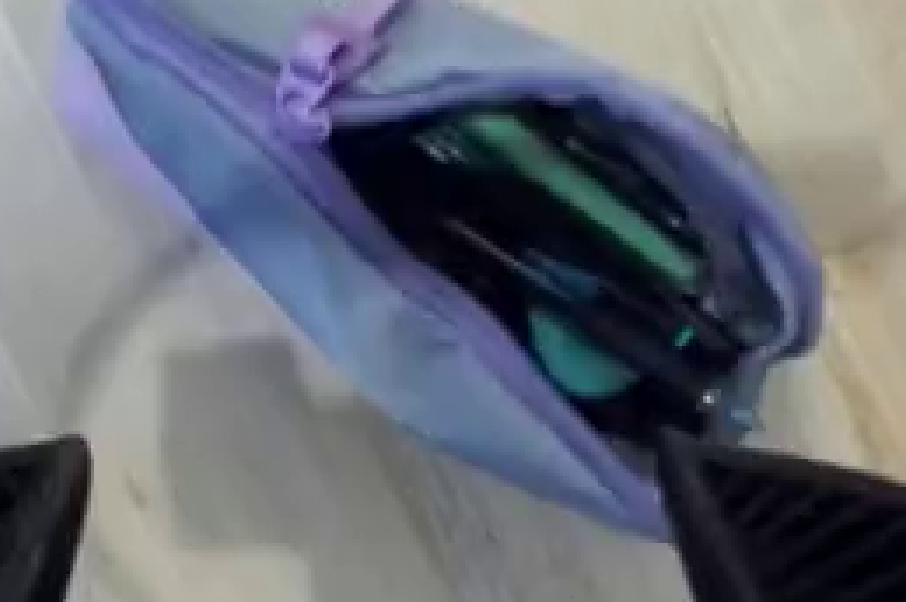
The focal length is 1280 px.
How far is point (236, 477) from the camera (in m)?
0.401
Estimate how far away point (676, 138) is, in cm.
28.1
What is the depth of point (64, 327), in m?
0.394
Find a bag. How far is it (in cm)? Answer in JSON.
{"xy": [281, 75], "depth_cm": 28.4}
